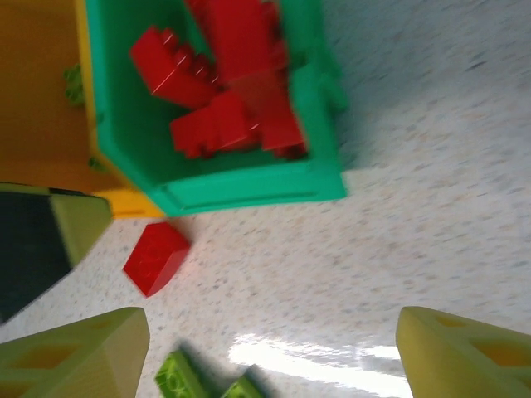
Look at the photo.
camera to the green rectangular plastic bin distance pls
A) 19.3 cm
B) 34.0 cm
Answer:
A) 19.3 cm
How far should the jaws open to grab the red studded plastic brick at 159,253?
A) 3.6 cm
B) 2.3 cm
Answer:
A) 3.6 cm
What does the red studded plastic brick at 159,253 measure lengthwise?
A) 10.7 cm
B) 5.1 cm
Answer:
B) 5.1 cm
